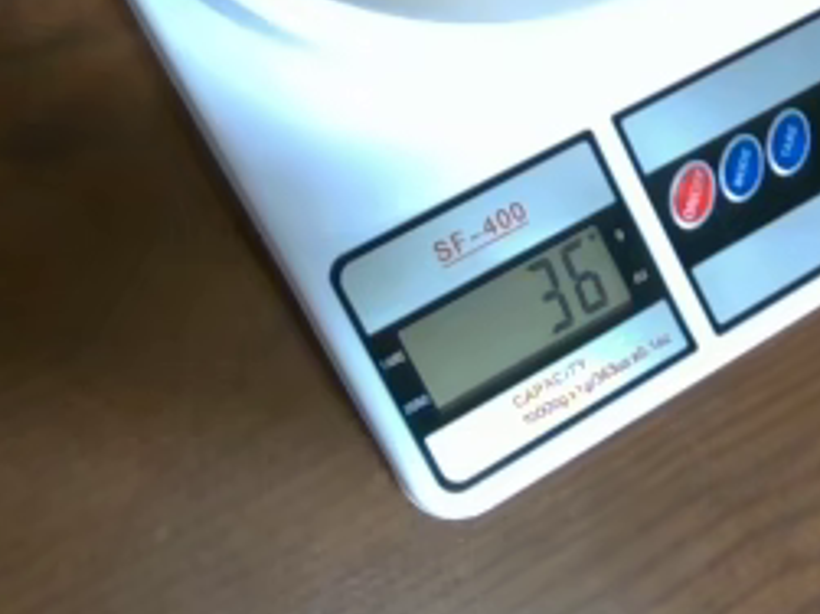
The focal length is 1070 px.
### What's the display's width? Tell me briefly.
My estimate is 1.8 centimetres.

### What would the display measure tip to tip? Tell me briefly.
That's around 4.9 centimetres.

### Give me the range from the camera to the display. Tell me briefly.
Maybe 23.1 centimetres.

